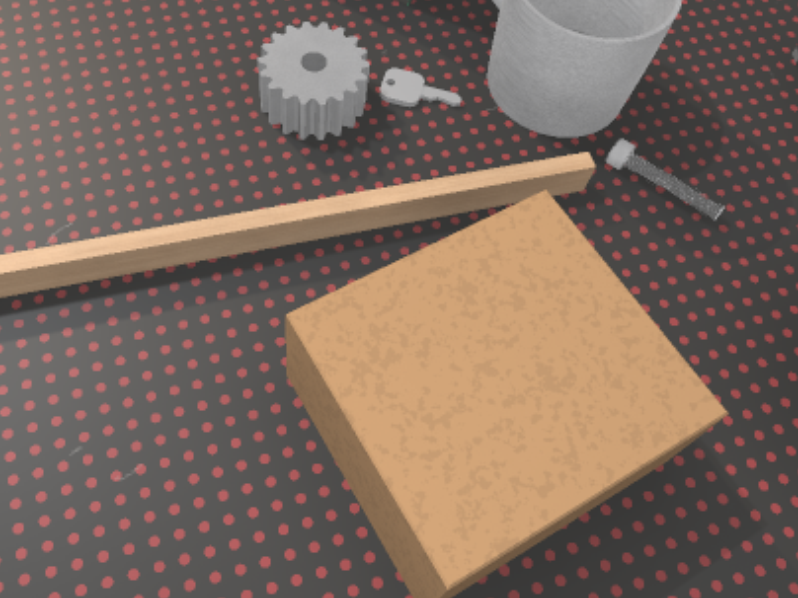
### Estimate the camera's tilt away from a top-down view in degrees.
28 degrees.

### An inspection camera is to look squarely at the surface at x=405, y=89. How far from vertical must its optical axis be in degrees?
1 degree.

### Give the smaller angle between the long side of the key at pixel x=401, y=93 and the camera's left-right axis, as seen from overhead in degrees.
14 degrees.

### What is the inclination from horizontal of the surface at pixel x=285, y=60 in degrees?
0 degrees.

